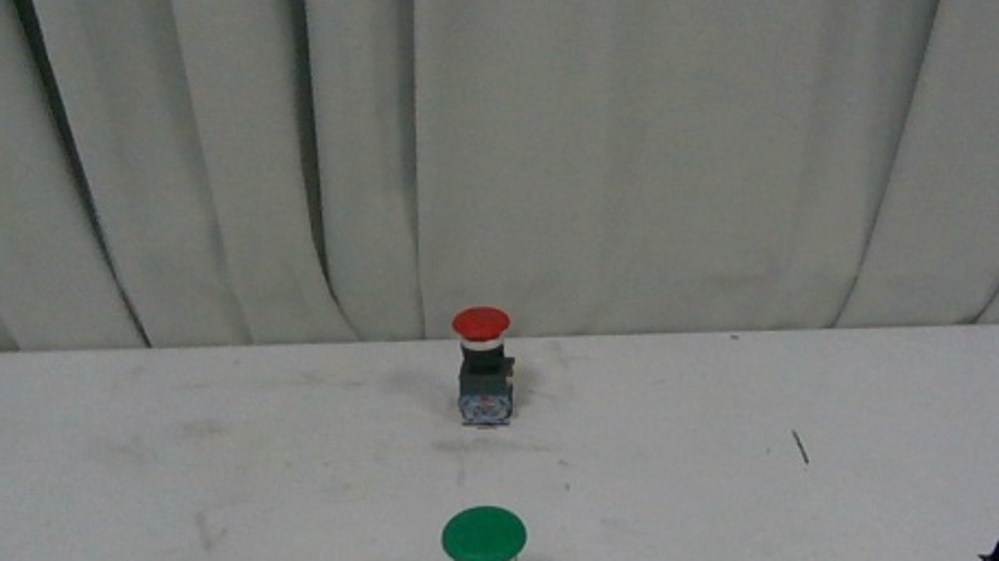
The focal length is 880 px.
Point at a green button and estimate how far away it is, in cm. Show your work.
Pixel: (483, 537)
Endpoints: (443, 537), (524, 537)
Size in pixels = 524 − 443 = 81 px
Actual size ≈ 3.7 cm
Depth = focal length × actual size / size in pixels = 880 × 3.7 / 81 = 40.2 cm
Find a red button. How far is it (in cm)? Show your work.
Pixel: (478, 325)
Endpoints: (452, 324), (509, 324)
Size in pixels = 509 − 452 = 57 px
Actual size ≈ 3.8 cm
Depth = focal length × actual size / size in pixels = 880 × 3.8 / 57 = 58.7 cm
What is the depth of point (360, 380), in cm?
66.8
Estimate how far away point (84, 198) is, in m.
0.642
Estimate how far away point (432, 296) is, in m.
0.694
